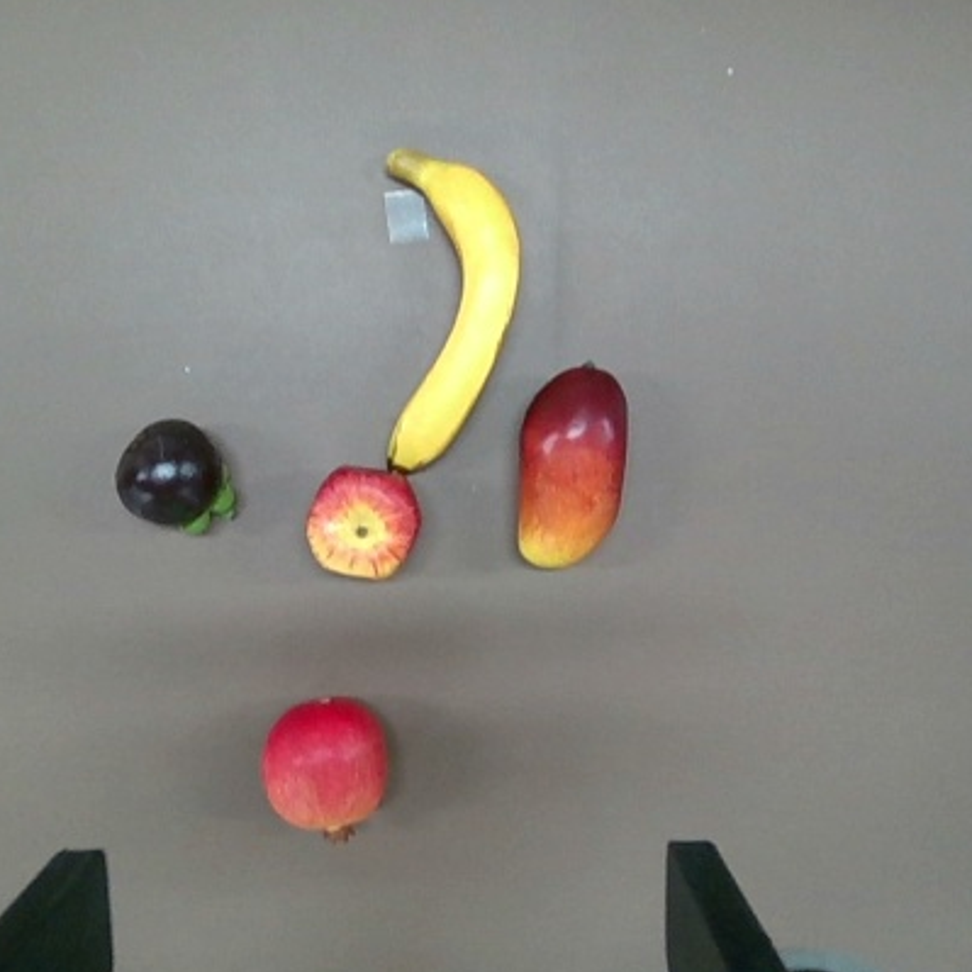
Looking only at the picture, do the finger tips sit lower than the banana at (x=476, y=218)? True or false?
True
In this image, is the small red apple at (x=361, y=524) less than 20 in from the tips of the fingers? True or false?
True
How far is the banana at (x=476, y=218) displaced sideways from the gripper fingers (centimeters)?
Right by 2.3 cm
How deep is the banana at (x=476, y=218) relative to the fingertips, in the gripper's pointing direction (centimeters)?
About 39.6 cm
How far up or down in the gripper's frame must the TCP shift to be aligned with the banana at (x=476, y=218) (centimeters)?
Up by 19.6 cm
